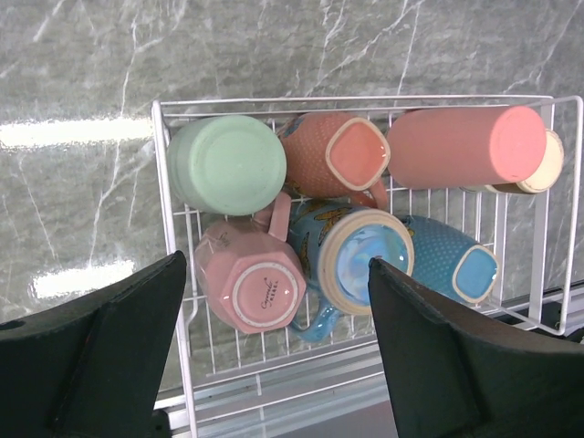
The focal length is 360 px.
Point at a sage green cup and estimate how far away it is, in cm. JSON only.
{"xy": [225, 160], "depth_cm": 21.0}
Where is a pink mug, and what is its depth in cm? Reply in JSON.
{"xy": [338, 152], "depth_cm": 26.1}
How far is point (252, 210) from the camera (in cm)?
22.0
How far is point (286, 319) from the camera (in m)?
0.26
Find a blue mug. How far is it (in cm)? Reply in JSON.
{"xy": [335, 237], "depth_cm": 26.0}
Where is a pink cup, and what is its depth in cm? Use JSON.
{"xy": [491, 145], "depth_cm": 27.2}
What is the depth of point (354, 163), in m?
0.27
